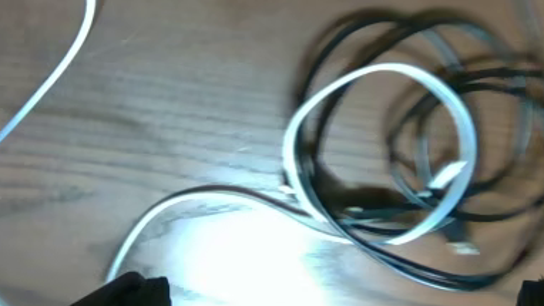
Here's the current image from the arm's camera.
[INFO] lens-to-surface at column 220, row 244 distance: 25.9 cm
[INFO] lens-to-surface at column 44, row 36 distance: 21.9 cm
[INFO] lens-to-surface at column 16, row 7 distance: 21.5 cm
